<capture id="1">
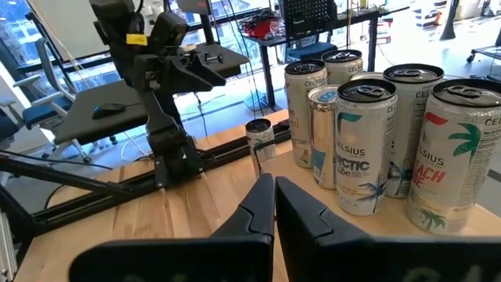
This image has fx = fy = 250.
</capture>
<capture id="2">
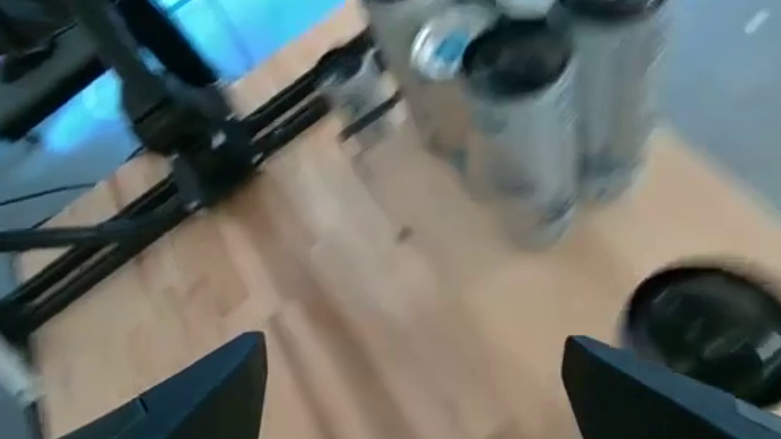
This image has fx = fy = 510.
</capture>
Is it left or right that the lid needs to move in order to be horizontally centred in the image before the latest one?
left
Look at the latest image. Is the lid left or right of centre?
right
